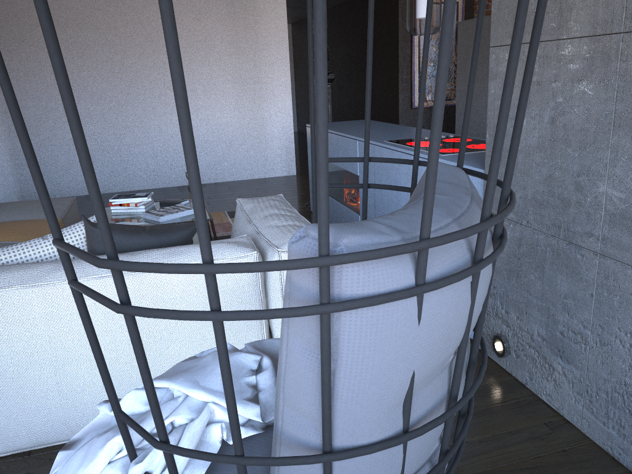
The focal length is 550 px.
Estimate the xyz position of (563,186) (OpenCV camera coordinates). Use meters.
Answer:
(0.85, -0.19, 1.88)

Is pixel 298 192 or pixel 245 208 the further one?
pixel 298 192

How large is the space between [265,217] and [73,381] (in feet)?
3.46

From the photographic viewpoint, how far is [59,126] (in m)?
6.42

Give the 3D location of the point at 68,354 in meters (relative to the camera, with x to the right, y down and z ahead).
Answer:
(-0.86, 0.39, 1.89)

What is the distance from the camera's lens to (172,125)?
6.77 m

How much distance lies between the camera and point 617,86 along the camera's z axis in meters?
1.62

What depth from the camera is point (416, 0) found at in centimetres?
303

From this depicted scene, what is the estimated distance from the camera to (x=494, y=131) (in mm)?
2236

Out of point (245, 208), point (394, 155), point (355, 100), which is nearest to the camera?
point (245, 208)

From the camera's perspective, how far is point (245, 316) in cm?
58

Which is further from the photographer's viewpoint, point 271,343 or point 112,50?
point 112,50

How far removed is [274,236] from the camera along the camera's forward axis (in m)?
2.22

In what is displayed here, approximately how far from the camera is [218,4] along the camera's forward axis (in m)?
6.55

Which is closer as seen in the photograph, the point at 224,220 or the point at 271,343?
the point at 271,343

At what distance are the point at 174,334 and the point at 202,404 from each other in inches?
44.9

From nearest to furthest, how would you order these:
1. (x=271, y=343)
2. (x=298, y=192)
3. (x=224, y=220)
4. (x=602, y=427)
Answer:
1. (x=271, y=343)
2. (x=602, y=427)
3. (x=224, y=220)
4. (x=298, y=192)

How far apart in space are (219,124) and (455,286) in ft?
21.6

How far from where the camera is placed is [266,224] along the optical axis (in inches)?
94.8

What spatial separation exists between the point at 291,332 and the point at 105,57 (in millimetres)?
6587

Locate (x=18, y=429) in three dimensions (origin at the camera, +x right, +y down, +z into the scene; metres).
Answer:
(-1.05, 0.67, 1.94)

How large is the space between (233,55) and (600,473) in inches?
242

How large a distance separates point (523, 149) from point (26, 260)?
1.94 m
